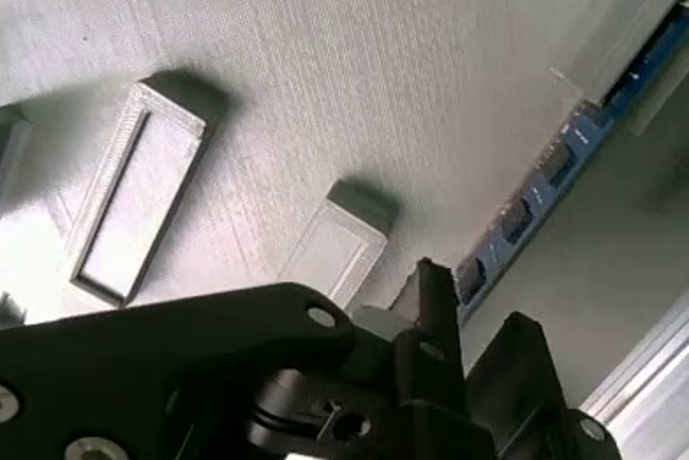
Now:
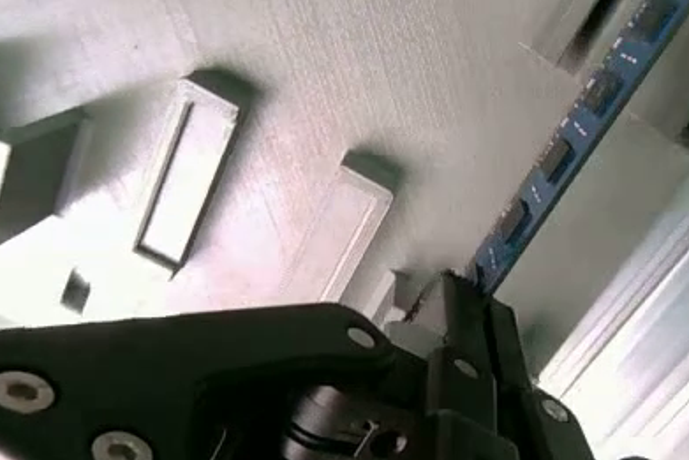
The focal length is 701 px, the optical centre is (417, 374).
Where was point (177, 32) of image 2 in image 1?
[136, 23]
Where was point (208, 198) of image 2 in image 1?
[165, 224]
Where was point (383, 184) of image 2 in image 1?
[376, 225]
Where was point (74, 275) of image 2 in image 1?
[6, 303]
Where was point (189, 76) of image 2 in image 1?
[147, 80]
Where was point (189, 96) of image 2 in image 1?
[146, 103]
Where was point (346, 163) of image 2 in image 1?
[333, 195]
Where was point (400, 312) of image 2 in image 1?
hidden
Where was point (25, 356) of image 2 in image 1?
on the gripper
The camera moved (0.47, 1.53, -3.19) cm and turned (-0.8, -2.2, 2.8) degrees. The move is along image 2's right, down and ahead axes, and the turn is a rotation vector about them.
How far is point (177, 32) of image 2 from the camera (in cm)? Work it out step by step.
In image 1: (136, 23)
Lens distortion: small
With the camera's turn undone = (136, 23) rotated by (0.8, 2.2, -2.8) degrees = (148, 29)
Parallax in x = 148 - 177 = -29 px
Pixels from centre = 148 - 417 = -269 px
Depth = (focal length × move right - pixels from centre × move ahead) / parallax = (701 × 0.47 - (-269) × (-3.19)) / (-29) = (329.47 - 858.11) / (-29) = -528.64 / (-29) = 18.2 cm
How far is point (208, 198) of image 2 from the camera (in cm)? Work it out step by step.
In image 1: (165, 224)
Lens distortion: small
With the camera's turn undone = (165, 224) rotated by (0.8, 2.2, -2.8) degrees = (187, 228)
Parallax in y = 228 - 198 = 30 px
Pixels from centre = 228 - 374 = -146 px
Depth = (focal length × move down - pixels from centre × move ahead) / parallax = (701 × 1.53 - (-146) × (-3.19)) / 30 = (1072.53 - 465.74) / 30 = 606.79 / 30 = 20.2 cm
